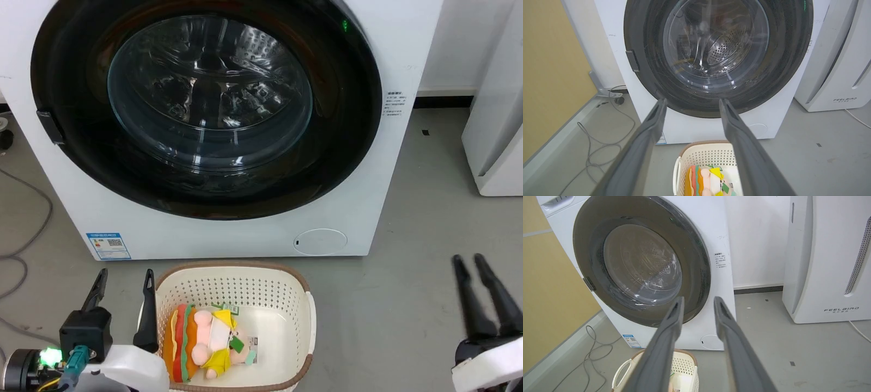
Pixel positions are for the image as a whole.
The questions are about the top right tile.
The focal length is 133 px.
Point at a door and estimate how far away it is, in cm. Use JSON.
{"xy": [645, 40], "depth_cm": 35.1}
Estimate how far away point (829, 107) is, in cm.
74.3
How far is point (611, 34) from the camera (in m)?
0.357
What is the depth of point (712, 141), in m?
0.498
